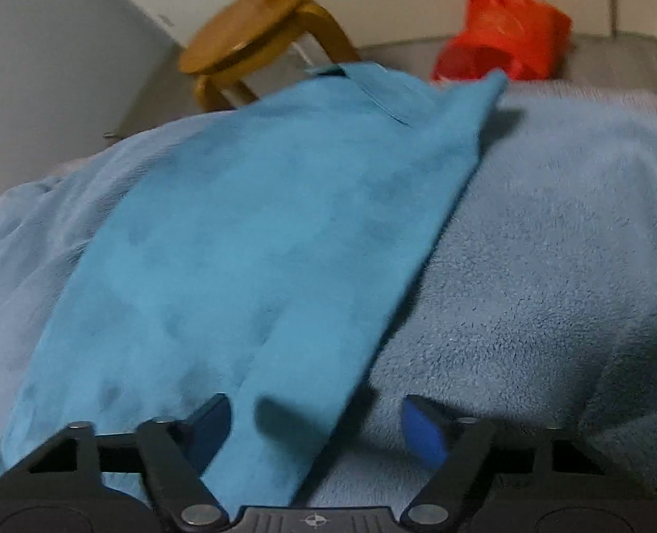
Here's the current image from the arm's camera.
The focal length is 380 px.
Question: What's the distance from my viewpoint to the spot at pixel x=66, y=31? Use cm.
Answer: 158.2

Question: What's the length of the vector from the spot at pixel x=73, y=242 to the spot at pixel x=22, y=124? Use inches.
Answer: 74.8

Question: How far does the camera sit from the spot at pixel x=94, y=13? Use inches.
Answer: 67.6

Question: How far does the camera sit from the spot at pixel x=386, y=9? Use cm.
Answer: 122.3

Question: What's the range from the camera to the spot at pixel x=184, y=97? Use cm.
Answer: 186.7

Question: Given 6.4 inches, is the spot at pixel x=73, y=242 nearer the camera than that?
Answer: Nope.

